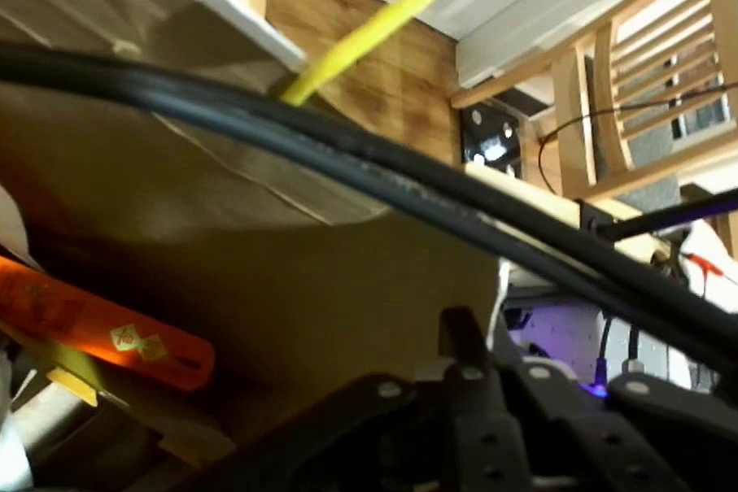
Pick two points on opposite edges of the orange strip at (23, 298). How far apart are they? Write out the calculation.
Real size: about 2.4 cm
Opposite edges: (11, 328), (34, 271)
Apparent size = sqrt((34 - 11)^2 + (328 - 271)^2) = 61 px
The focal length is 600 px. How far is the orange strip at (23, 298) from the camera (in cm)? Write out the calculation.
Distance from the camera = focal length * real size / apparent size = 600 * 2.4 / 61 = 23.6 cm
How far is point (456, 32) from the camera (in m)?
1.95
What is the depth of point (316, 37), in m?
1.64
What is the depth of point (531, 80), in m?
1.94
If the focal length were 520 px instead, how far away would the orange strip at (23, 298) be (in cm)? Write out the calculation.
Distance from the camera = focal length * real size / apparent size = 520 * 2.4 / 61 = 20.5 cm
